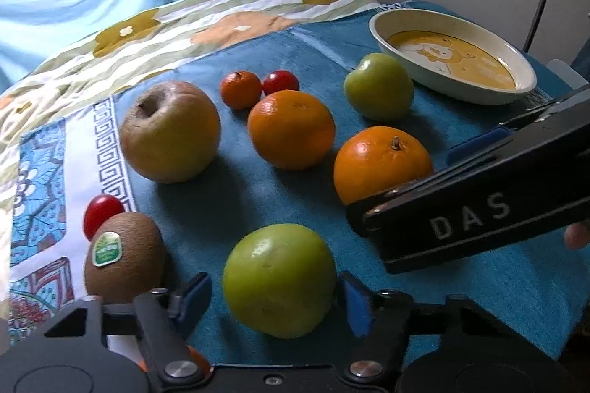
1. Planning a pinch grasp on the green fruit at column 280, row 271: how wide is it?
Somewhere near 4.7 centimeters.
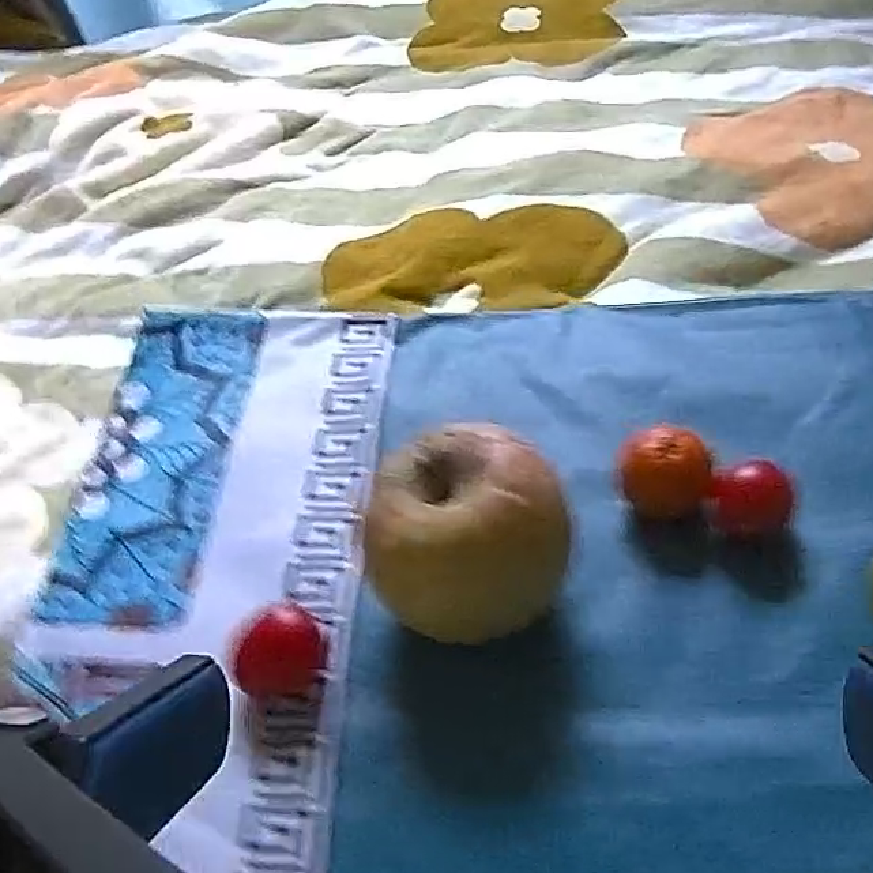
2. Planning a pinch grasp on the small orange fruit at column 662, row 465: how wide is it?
Somewhere near 3.5 centimeters.
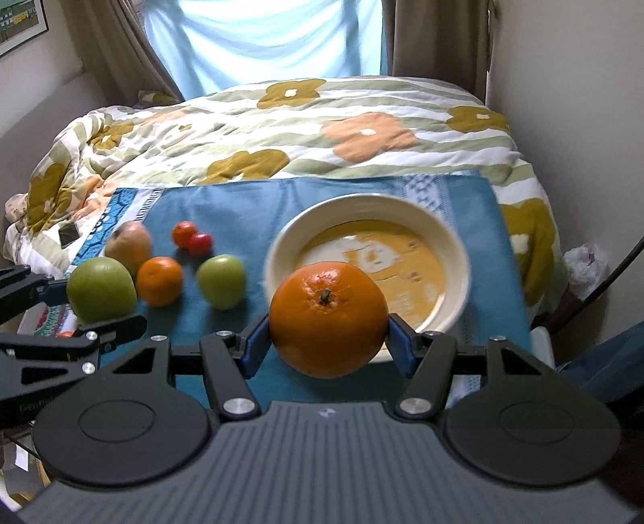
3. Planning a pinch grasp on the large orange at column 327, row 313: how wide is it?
Somewhere near 5.1 centimeters.
